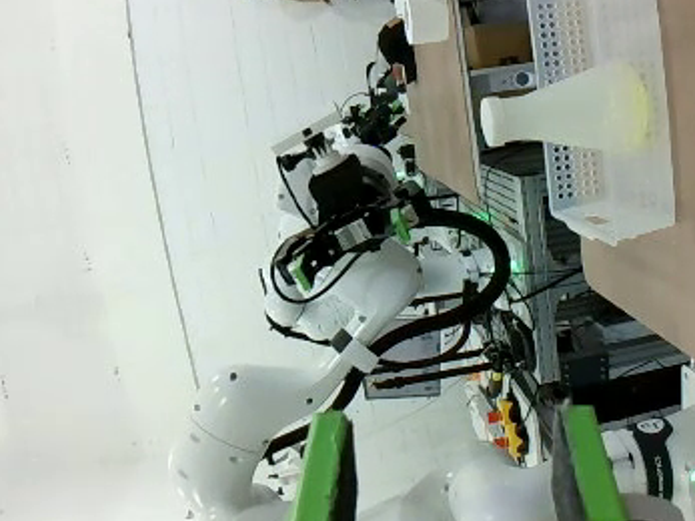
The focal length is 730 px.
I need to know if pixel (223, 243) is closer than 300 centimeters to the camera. no
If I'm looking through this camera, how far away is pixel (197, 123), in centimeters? I'd estimate 469.1 centimeters.
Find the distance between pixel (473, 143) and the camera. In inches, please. 67.0 inches or so.
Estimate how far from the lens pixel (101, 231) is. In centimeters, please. Estimated at 478.3 centimeters.
